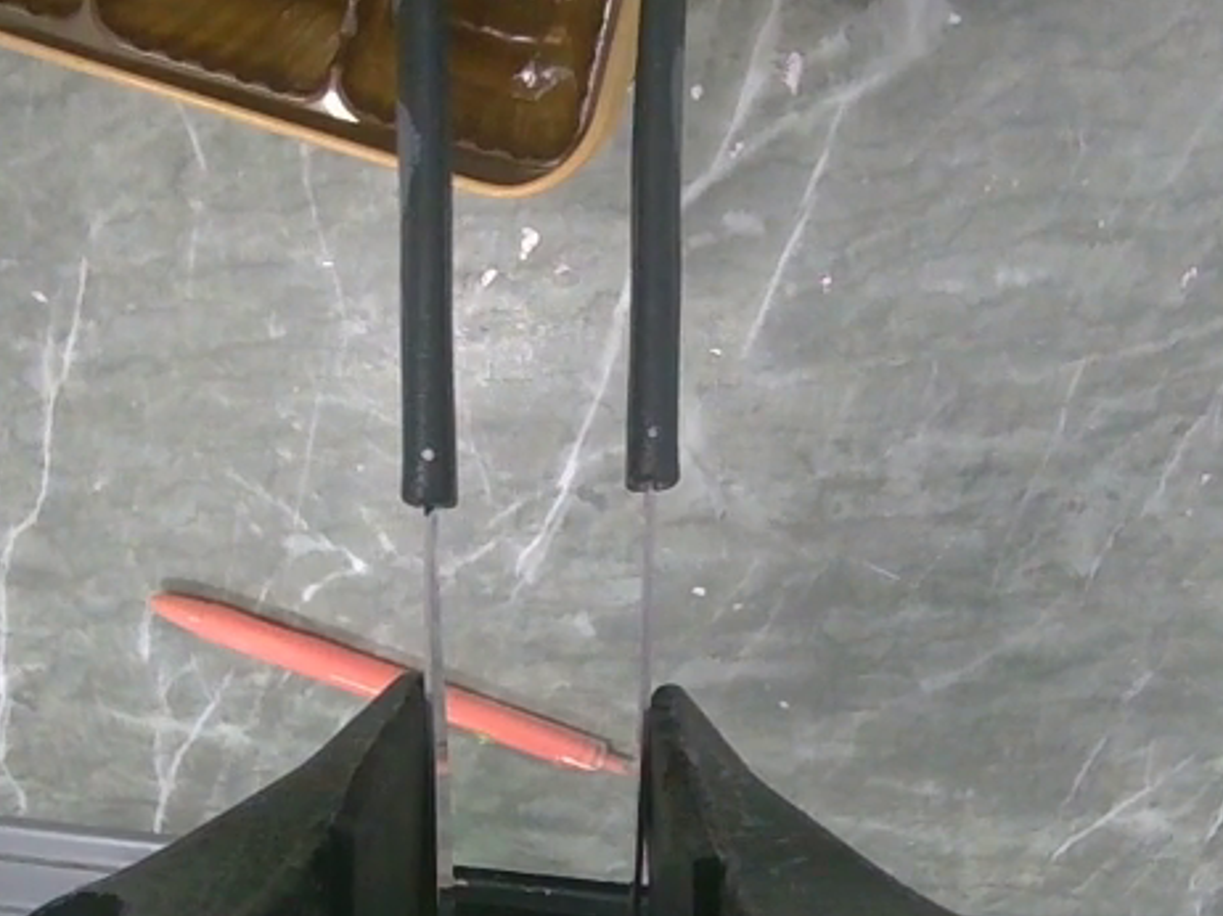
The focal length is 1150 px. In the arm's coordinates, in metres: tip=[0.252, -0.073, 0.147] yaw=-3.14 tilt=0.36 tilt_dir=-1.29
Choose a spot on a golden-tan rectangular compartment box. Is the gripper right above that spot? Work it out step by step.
Golden-tan rectangular compartment box: at (226, 14)
Going straight down, the gripper lands at: (631, 336)
Error right in the picture: about -0.069 m
Error up in the picture: about 0.072 m
Picture right, in the arm's axes = (cos(yaw), sin(yaw)) = (cos(-3.14), sin(-3.14)) = (-1.000, -0.002)
Picture up, in the arm's axes = (-sin(yaw), cos(yaw)) = (0.002, -1.000)
Move = error right * picture right + error up * picture up = -0.069 * (-1.000, -0.002) + 0.072 * (0.002, -1.000) = (0.069, -0.072) m
Target = tip + move = (0.252, -0.073) + (0.069, -0.072) = (0.321, -0.145) m
Distance to move = sqrt(0.069^2 + (-0.072)^2) = 0.100 m
Lined up (within 0.02 m)? 0.100 >= 0.02, so no
